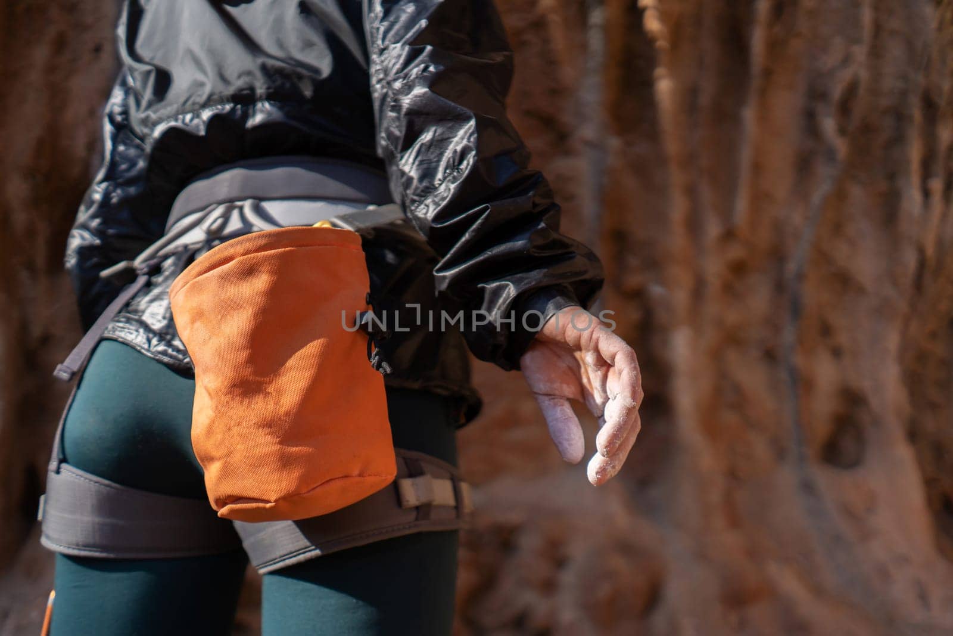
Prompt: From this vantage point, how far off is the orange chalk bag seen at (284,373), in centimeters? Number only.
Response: 71.9

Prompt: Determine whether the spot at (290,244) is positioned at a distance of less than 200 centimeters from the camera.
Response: Yes.

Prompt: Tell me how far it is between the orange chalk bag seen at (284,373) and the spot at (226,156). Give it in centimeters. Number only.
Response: 21.6

